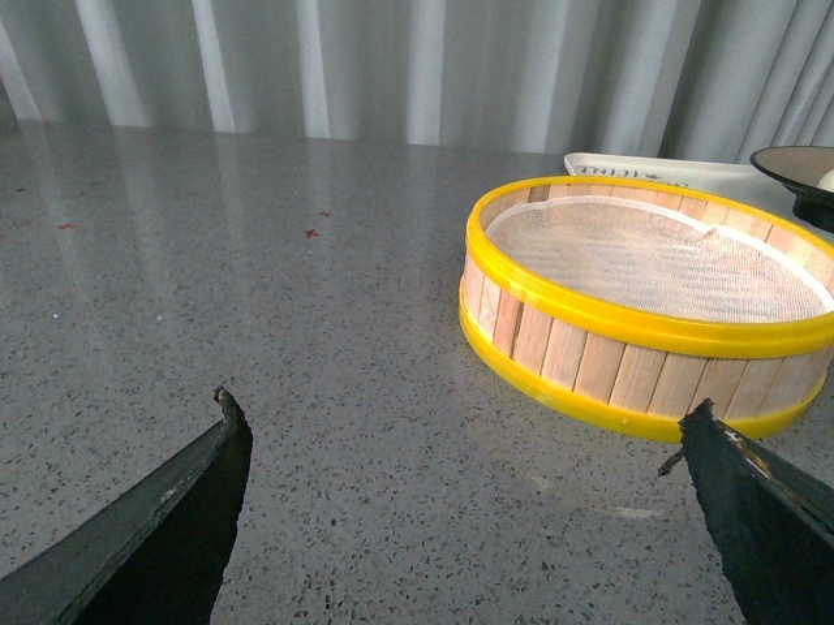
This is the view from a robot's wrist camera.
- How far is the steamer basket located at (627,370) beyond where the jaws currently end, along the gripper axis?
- 11.9 centimeters.
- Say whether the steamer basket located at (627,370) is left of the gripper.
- Nope
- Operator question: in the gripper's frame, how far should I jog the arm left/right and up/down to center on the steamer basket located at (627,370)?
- Right by 8.9 centimeters, down by 7.1 centimeters.
